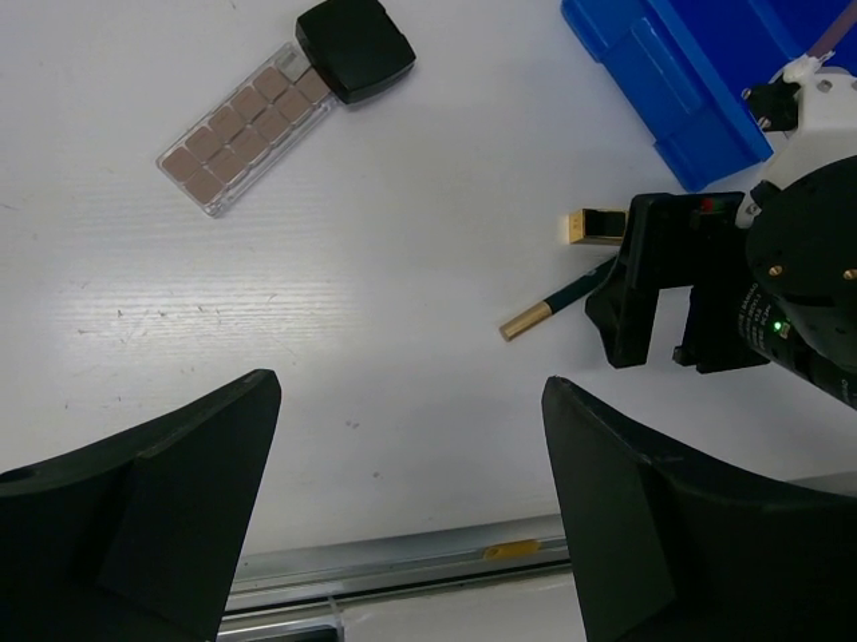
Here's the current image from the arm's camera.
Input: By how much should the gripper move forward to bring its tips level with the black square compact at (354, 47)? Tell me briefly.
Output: Approximately 29.4cm.
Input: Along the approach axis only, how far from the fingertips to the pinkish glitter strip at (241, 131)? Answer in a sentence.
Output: That'd be 24.7cm.
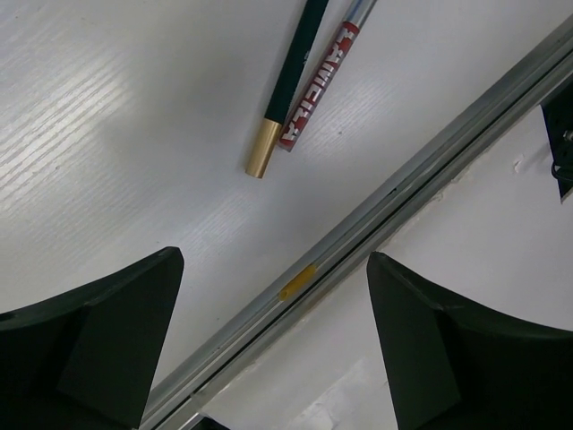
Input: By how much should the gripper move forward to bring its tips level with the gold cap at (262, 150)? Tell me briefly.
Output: Approximately 10.2cm.
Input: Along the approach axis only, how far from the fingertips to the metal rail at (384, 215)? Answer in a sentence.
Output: That'd be 11.3cm.
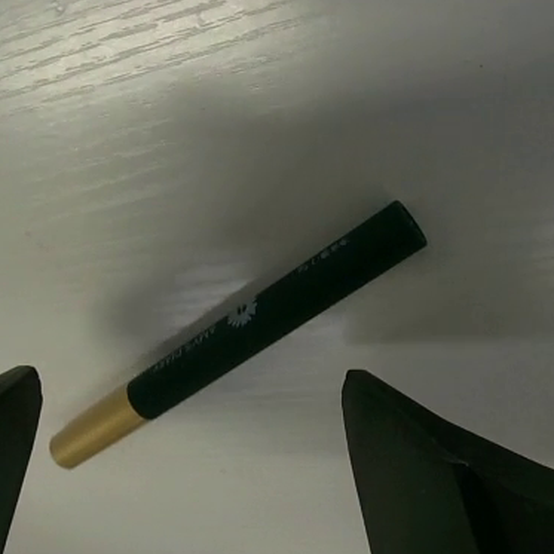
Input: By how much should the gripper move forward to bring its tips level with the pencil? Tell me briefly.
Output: Approximately 1.2cm.
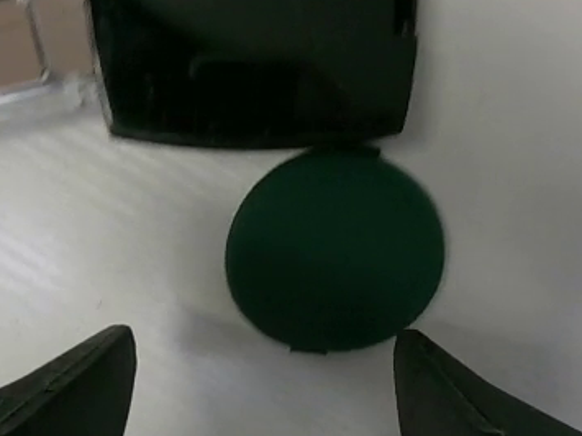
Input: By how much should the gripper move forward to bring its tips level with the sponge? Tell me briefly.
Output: Approximately 1.6cm.
